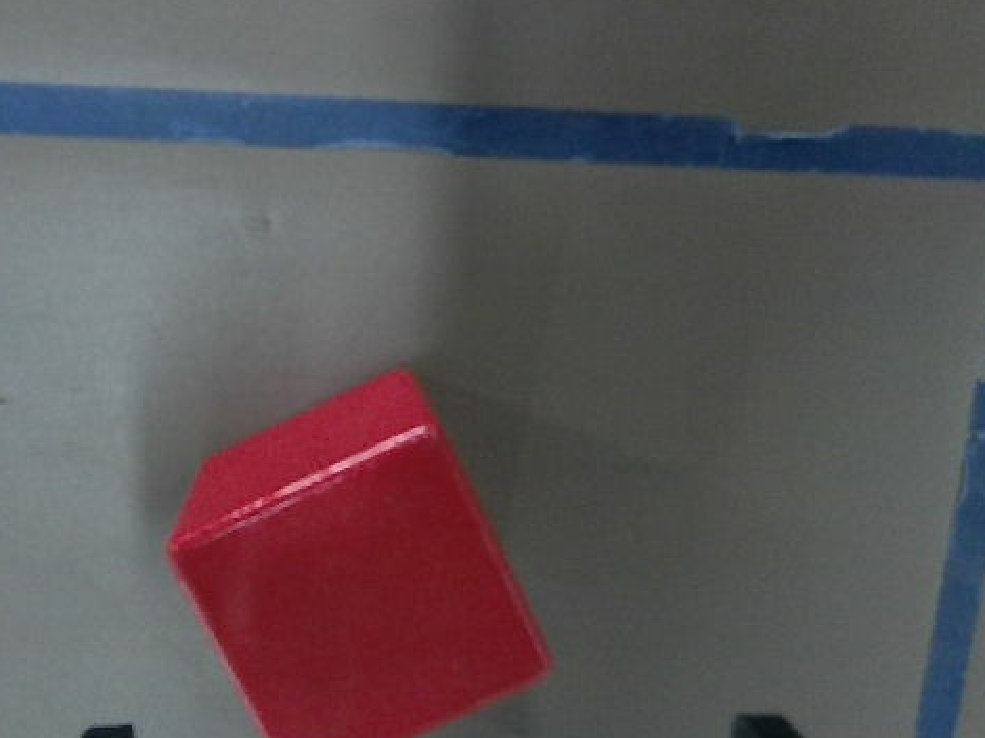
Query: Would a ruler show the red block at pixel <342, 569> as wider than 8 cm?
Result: No
